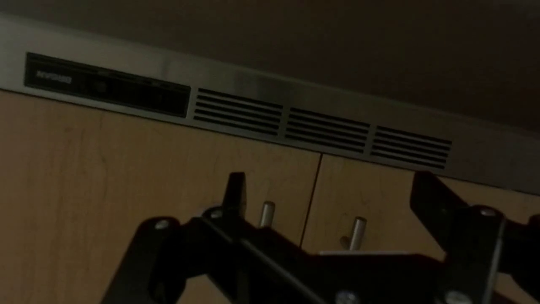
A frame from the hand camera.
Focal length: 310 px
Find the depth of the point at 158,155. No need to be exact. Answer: About 30 cm.
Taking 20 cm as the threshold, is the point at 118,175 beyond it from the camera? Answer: Yes.
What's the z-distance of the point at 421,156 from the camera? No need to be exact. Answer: About 32 cm.
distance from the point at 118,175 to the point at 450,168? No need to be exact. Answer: About 33 cm.
